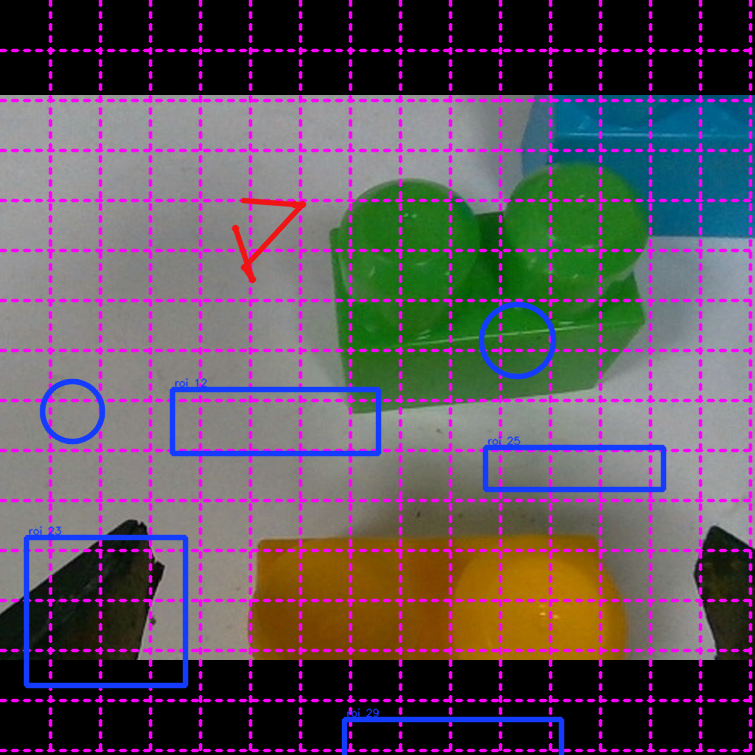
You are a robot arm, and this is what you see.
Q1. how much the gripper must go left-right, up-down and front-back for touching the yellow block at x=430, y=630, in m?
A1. 0.003 to the right, 0.018 down and 0.000 back

